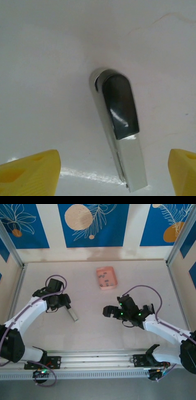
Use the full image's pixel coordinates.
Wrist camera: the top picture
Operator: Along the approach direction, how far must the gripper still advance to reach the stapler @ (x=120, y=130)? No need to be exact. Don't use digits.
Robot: two inches
